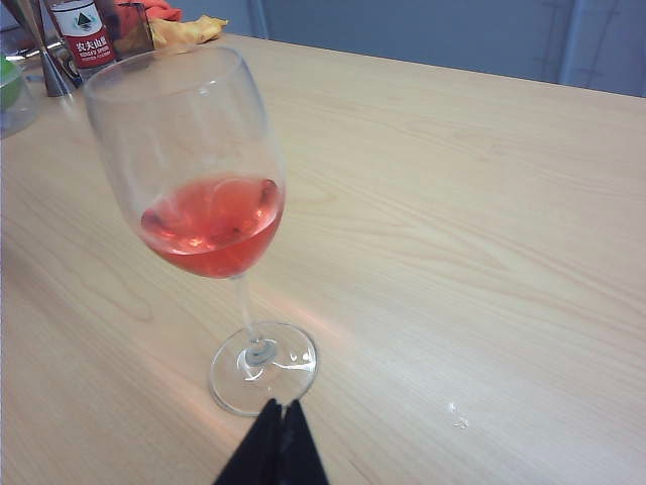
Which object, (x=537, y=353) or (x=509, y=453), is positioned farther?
(x=537, y=353)

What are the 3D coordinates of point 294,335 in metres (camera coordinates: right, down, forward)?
(-0.025, 0.070, 0.337)

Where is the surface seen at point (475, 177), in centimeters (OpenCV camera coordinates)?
(15.2, -6.6, 47.4)

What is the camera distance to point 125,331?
35.8cm

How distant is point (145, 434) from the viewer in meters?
0.29

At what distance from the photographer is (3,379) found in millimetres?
334

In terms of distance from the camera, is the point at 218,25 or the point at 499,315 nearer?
the point at 499,315

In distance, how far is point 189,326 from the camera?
13.98 inches

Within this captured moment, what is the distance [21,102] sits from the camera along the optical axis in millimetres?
729

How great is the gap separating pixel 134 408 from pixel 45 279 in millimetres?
188

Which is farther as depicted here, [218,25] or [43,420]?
[218,25]

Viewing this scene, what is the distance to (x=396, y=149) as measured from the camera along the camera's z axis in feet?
1.76

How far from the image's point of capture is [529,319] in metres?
0.33

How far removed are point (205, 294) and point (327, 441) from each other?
0.545 feet

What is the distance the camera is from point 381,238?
0.41 m

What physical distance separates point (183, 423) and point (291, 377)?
0.07 metres

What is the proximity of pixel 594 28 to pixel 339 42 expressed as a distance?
1.05 m
